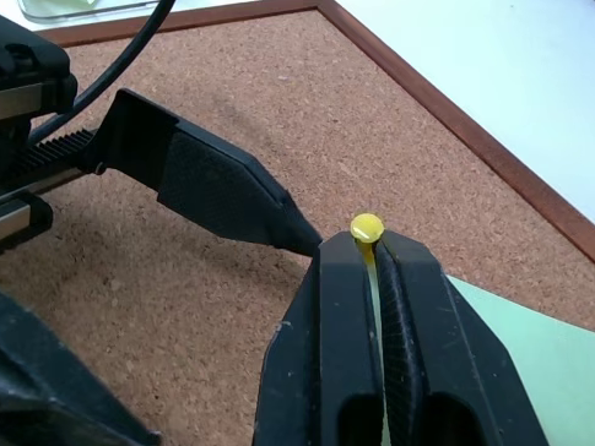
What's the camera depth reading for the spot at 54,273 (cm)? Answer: Roughly 17.2 centimeters.
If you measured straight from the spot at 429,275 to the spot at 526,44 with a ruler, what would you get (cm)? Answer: Roughly 35.6 centimeters.
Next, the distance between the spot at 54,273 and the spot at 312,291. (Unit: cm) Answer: Roughly 12.8 centimeters.
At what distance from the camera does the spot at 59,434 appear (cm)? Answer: Roughly 7.8 centimeters.
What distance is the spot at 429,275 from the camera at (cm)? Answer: Roughly 7.7 centimeters.
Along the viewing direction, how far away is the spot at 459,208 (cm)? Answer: Roughly 21.7 centimeters.
